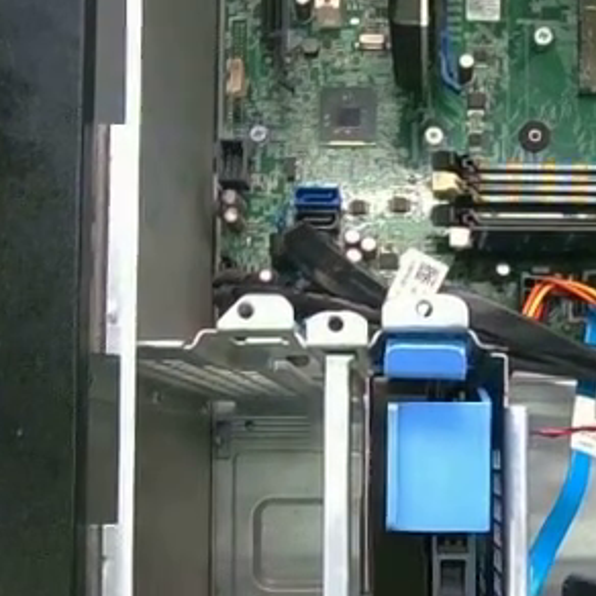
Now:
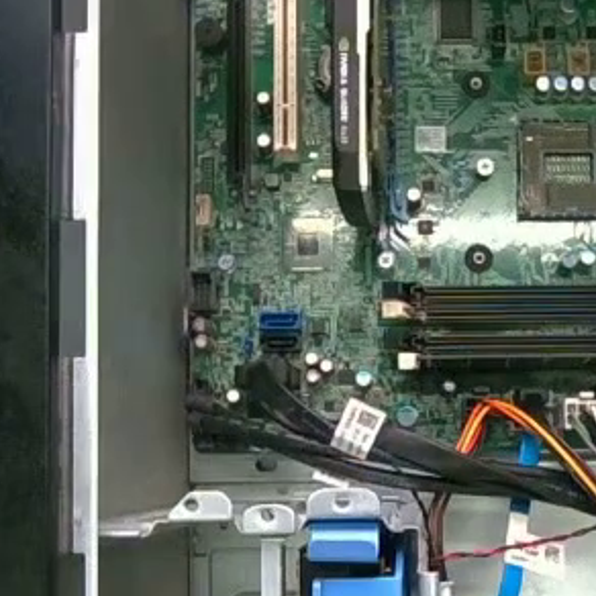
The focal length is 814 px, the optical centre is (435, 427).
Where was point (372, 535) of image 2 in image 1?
[459, 351]
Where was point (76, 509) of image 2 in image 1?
[111, 303]
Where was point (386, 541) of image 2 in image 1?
[473, 363]
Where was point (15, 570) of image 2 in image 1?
[37, 366]
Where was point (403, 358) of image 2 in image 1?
[454, 234]
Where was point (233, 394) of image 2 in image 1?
[266, 274]
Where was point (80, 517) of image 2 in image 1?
[115, 313]
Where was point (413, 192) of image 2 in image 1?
[466, 59]
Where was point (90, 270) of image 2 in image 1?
[133, 23]
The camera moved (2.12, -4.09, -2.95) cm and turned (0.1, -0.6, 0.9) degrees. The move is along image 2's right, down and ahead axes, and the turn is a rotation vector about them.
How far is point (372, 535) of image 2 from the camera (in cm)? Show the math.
Match in image 1: (459, 351)
Lens distortion: small
Without the rotation = (459, 351) rotated by (-0.1, 0.6, -0.9) degrees = (466, 352)
Disparity in y = 352 − 535 = -183 px
Pixels from centre = 352 − 427 = -75 px
Depth = (focal length × move down − pixels from centre × move ahead) ÷ disparity = (814 × (-4.09) − (-75) × (-2.95)) ÷ (-183) = (-3329.26 − 221.25) ÷ (-183) = -3550.51 ÷ (-183) = 19.4 cm
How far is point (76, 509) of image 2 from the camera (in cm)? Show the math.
Match in image 1: (111, 303)
Lens distortion: small
Without the rotation = (111, 303) rotated by (-0.1, 0.6, -0.9) degrees = (119, 310)
Disparity in y = 310 − 509 = -199 px
Pixels from centre = 310 − 427 = -117 px
Depth = (focal length × move down − pixels from centre × move ahead) ÷ disparity = (814 × (-4.09) − (-117) × (-2.95)) ÷ (-199) = (-3329.26 − 345.15) ÷ (-199) = -3674.41 ÷ (-199) = 18.5 cm
